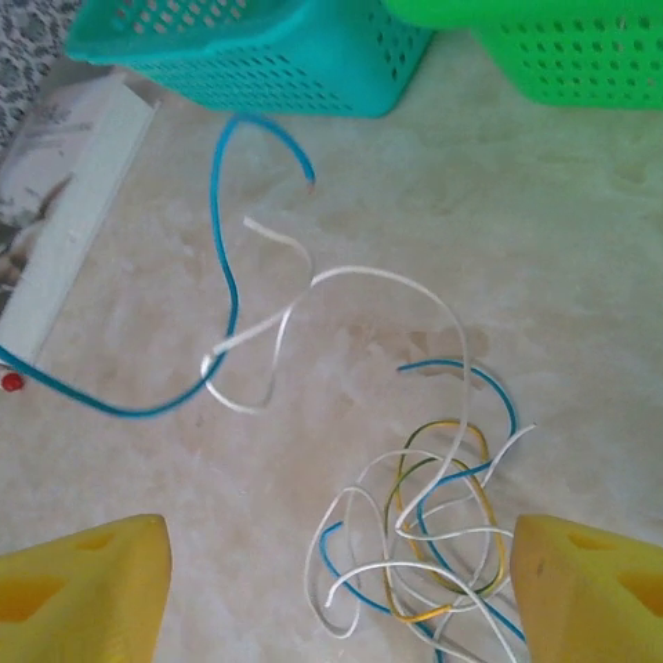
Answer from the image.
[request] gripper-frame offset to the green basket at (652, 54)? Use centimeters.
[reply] Move the gripper 10.9 cm right, 8.0 cm up and 14.2 cm forward.
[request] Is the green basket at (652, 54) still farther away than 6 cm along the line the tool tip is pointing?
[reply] Yes
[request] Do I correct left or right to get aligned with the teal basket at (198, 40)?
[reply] The teal basket at (198, 40)? left.
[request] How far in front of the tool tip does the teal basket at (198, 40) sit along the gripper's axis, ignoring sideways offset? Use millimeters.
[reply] Around 231 mm to go.
